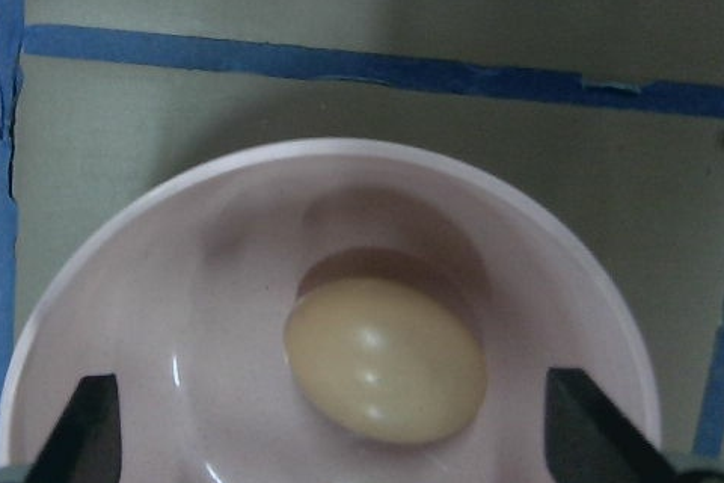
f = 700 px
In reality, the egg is 5.9 centimetres wide.
